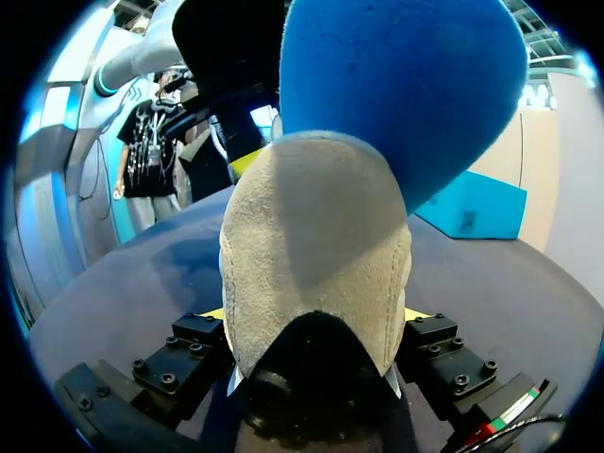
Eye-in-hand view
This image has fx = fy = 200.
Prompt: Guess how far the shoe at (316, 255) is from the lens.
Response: about 6.2cm

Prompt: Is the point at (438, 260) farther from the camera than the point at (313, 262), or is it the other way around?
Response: the point at (438, 260)

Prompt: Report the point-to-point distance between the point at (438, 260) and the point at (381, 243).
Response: about 24.7cm

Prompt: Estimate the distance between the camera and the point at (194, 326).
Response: about 7.0cm

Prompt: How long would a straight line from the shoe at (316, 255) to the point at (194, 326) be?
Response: about 6.5cm

